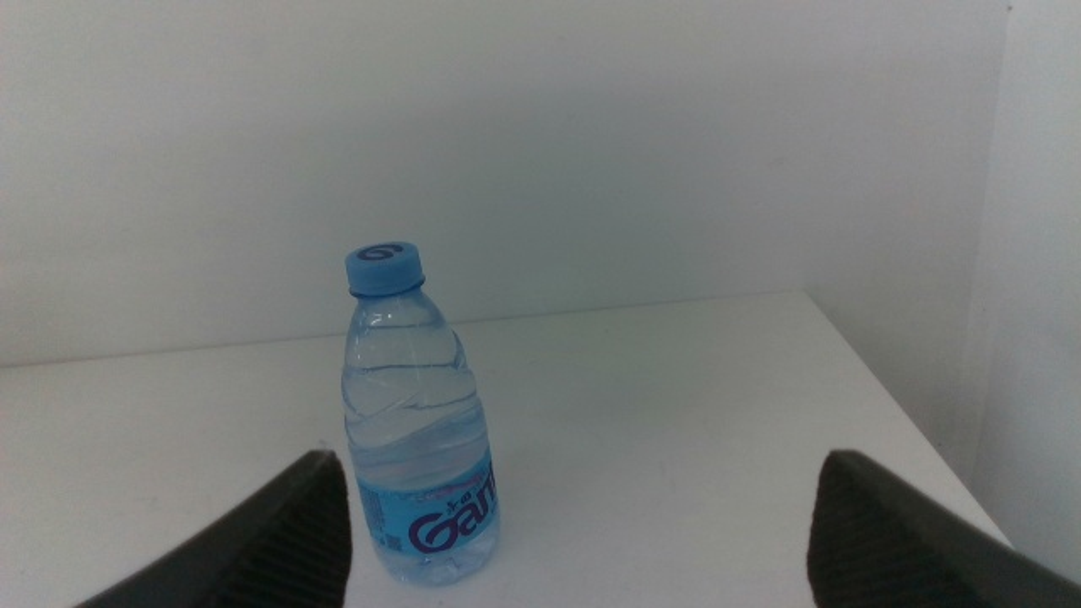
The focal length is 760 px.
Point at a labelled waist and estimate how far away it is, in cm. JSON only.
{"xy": [423, 507], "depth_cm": 34.6}
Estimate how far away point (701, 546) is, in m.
0.378
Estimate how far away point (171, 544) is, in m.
0.422
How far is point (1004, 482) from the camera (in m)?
0.623
